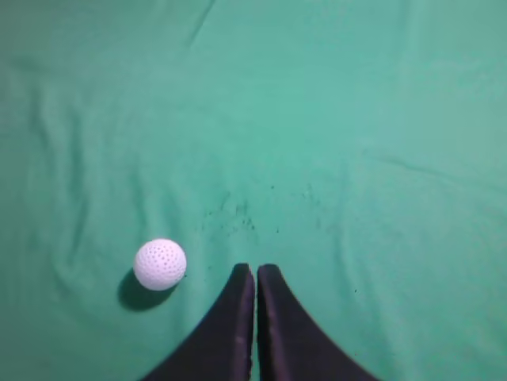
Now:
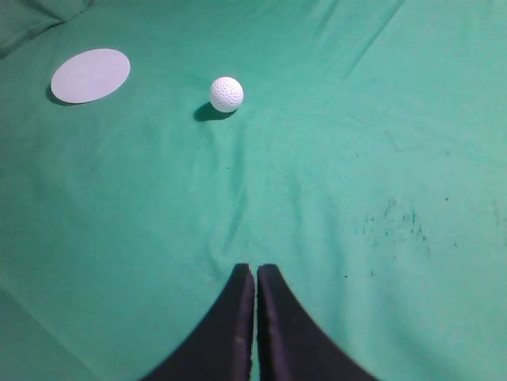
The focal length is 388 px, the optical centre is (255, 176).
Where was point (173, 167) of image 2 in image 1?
[4, 174]
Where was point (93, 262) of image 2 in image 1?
out of view
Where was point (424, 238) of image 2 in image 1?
[253, 227]
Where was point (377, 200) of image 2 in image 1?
[214, 194]
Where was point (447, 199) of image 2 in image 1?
[272, 187]
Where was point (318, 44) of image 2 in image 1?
[156, 10]
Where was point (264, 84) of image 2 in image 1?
[101, 63]
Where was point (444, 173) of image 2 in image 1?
[271, 160]
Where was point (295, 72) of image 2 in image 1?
[133, 47]
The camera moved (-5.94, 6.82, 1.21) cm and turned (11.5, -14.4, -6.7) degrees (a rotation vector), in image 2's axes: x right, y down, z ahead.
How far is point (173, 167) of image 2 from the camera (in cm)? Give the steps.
Match in image 1: (4, 174)
Lens distortion: small
Without the rotation = (4, 174) rotated by (-11.5, 14.4, 6.7) degrees = (121, 228)
Shift in y = 228 − 167 = 61 px
Pixels from centre = 228 − 176 = 52 px
Depth = (focal length × move down − pixels from centre × move ahead) ÷ shift = (388 × 6.82 − 52 × 1.21) ÷ 61 = (2646.16 − 62.92) ÷ 61 = 2583.24 ÷ 61 = 42.3 cm
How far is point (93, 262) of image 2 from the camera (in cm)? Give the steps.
Match in image 1: out of view, so can't triangulate
Depth by eye ≈ 35.9 cm
